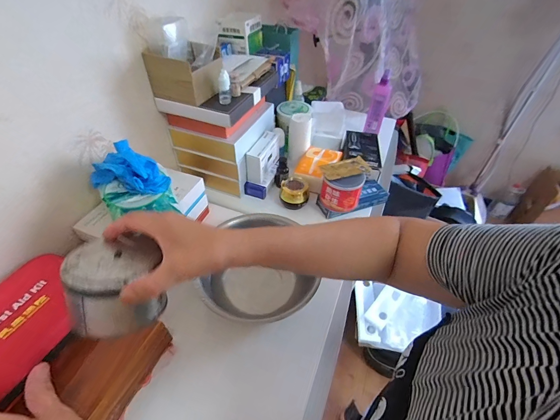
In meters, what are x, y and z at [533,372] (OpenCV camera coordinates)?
(0.179, 0.115, 0.205)

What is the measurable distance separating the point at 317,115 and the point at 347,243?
1.626 ft

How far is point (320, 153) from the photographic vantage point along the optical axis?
0.727m

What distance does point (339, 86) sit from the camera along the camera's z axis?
88.6 centimetres

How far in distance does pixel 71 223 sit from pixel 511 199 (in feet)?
7.301

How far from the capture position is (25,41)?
359 mm

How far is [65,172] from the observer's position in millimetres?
447

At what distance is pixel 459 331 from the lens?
11.38 inches

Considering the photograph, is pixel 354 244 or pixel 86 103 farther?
pixel 86 103

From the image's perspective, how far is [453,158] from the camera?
1.654m

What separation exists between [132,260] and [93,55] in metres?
0.347

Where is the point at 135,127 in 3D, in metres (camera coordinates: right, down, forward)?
(-0.275, -0.157, 0.553)

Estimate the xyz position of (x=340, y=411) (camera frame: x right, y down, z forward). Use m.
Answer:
(0.254, 0.850, 1.229)

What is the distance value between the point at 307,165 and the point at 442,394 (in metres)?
0.525

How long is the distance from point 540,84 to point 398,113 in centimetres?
73.5

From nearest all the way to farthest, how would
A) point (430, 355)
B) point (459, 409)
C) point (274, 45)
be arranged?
point (459, 409) → point (430, 355) → point (274, 45)

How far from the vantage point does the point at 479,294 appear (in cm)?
28.9

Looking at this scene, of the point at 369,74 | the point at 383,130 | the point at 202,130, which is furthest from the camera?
the point at 383,130

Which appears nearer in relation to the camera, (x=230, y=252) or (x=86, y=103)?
(x=230, y=252)

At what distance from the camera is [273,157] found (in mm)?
698

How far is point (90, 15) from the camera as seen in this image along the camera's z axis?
41.7cm

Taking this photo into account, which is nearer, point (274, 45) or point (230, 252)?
point (230, 252)

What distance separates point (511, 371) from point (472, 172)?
1.801 meters
